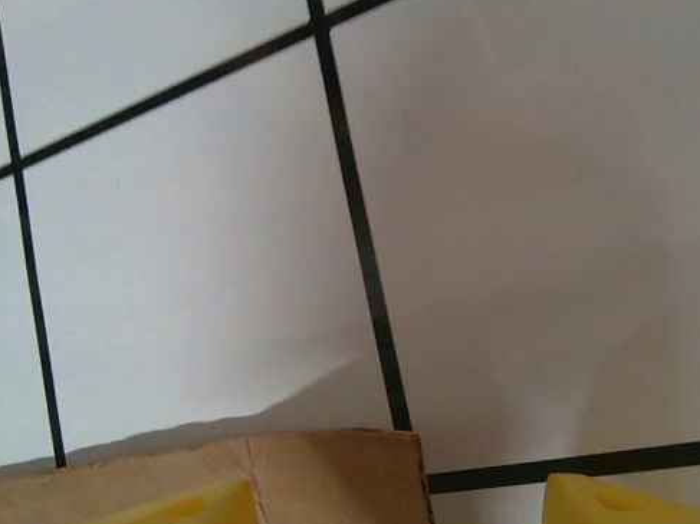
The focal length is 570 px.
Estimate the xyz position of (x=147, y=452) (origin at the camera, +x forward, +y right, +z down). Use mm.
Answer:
(141, -50, 48)

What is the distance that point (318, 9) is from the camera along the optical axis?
12.8 centimetres

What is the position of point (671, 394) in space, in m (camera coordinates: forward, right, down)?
(0.092, 0.055, 0.023)

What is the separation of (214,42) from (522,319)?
0.316ft

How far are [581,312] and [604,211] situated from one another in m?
0.02

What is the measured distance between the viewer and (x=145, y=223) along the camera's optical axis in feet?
0.48

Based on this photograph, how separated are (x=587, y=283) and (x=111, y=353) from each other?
4.59 inches

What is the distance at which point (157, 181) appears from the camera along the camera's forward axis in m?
0.14

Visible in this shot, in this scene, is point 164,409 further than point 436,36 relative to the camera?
Yes

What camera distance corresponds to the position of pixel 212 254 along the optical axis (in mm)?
136

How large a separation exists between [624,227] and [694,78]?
2.7 cm

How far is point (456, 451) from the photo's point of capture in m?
0.11

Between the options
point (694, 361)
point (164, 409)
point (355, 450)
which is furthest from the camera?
point (164, 409)

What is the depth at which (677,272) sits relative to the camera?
93mm

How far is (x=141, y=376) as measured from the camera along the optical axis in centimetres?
14.4

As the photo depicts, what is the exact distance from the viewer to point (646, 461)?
0.305 ft

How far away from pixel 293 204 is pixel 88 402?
0.258 ft

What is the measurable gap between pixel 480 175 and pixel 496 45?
0.99 inches

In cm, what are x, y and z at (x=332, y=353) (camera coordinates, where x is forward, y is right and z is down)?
(12.1, -0.4, 2.0)

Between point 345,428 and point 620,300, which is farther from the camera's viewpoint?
point 345,428

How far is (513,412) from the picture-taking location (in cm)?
10.3

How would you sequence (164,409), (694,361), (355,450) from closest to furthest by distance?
(694,361) → (355,450) → (164,409)

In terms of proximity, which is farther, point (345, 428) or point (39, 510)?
point (39, 510)
